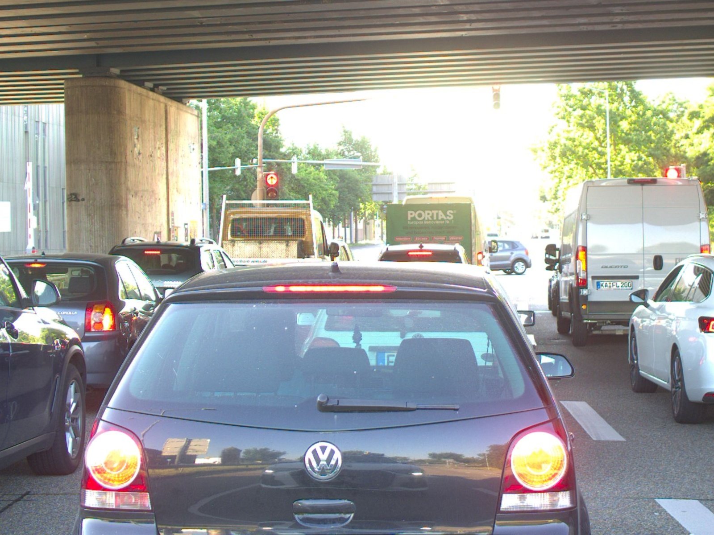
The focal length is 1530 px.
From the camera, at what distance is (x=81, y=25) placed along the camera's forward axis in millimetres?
24795

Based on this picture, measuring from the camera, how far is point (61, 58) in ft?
103

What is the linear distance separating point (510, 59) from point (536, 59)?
0.53m

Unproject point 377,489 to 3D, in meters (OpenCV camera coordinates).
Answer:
(0.06, 0.64, 4.40)

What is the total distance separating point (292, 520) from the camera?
4.35 m

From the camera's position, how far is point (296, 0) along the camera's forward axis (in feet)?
73.4

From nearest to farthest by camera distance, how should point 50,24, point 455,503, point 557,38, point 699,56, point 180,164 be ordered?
point 455,503 → point 50,24 → point 557,38 → point 699,56 → point 180,164

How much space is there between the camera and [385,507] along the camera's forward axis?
4317mm

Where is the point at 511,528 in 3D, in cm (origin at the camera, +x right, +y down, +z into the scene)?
(45, 75, 441)

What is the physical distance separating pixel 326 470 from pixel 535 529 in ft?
2.04

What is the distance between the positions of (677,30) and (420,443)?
25102 millimetres

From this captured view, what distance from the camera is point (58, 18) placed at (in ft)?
78.8

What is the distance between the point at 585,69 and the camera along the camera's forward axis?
110 feet

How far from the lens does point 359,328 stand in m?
4.52

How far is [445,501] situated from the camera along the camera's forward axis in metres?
4.33

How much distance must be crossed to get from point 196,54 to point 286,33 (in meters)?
4.79

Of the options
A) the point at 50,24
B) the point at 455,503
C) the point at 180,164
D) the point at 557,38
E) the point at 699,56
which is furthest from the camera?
the point at 180,164

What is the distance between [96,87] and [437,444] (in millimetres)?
26618

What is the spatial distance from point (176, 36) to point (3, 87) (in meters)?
9.43

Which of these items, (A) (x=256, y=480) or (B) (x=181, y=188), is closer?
(A) (x=256, y=480)

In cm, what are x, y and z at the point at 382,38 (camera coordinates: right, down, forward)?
(45, -405, 2721)

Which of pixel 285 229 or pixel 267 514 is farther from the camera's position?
pixel 285 229
